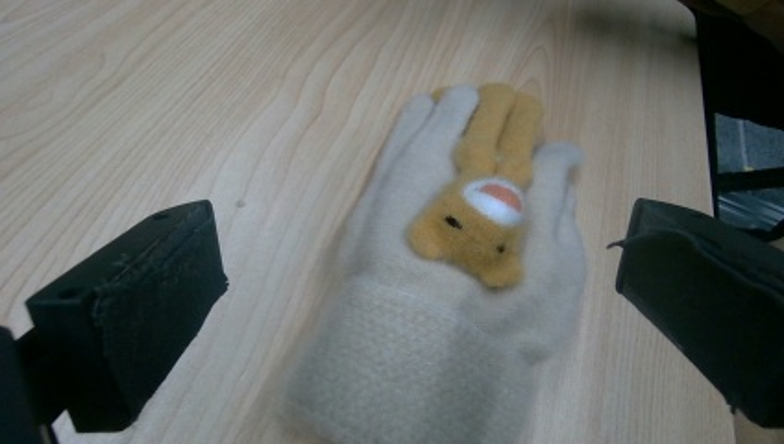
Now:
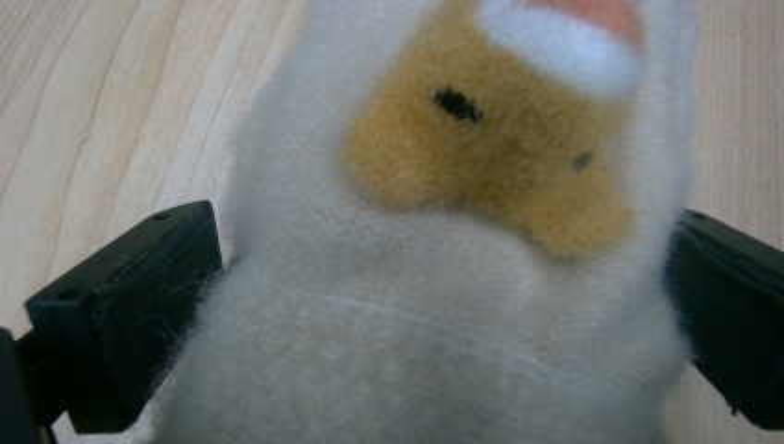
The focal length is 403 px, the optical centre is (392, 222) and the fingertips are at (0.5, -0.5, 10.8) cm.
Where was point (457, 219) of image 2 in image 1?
[451, 266]
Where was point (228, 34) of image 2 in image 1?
[325, 160]
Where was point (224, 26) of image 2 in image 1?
[323, 155]
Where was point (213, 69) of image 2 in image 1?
[316, 178]
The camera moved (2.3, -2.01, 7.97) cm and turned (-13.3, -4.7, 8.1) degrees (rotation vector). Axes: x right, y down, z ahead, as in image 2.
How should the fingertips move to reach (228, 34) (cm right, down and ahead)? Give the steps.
Same point in image 1: (325, 160)
Lens distortion: small
Corrected for the turn = (325, 160) rotated by (13.3, 4.7, -8.1) degrees = (340, 69)
Shift in x = 340 - 228 = 112 px
Pixels from centre = 340 - 392 = -52 px
Depth = (focal length * move right - pixels from centre * move ahead) / shift = (403 * 2.3 - (-52) * 7.97) / 112 = (926.9 - (-414.44)) / 112 = 1341.34 / 112 = 12.0 cm
Right of the camera = (x - centre x) * depth / focal length = (228 - 392) * 12.0 / 403 = -4.9 cm
Down from the camera = (y - centre y) * depth / focal length = (34 - 222) * 12.0 / 403 = -5.6 cm
Offset = (right, down, depth) - fingertips = (-4.9, -5.6, 12.0) - (0.5, -0.5, 10.8) = (-5.4, -5.1, 1.2) cm
Between the fingers? no
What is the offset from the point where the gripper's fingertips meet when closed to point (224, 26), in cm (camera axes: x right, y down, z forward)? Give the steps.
Same point in image 1: (323, 155)
Lens distortion: small
Corrected for the turn = (323, 155) rotated by (13.3, 4.7, -8.1) degrees = (337, 64)
Shift in x = 337 - 224 = 113 px
Pixels from centre = 337 - 392 = -55 px
Depth = (focal length * move right - pixels from centre * move ahead) / shift = (403 * 2.3 - (-55) * 7.97) / 113 = (926.9 - (-438.35)) / 113 = 1365.25 / 113 = 12.1 cm
Right of the camera = (x - centre x) * depth / focal length = (224 - 392) * 12.1 / 403 = -5.0 cm
Down from the camera = (y - centre y) * depth / focal length = (26 - 222) * 12.1 / 403 = -5.9 cm
Offset = (right, down, depth) - fingertips = (-5.0, -5.9, 12.1) - (0.5, -0.5, 10.8) = (-5.5, -5.4, 1.3) cm
Between the fingers? no
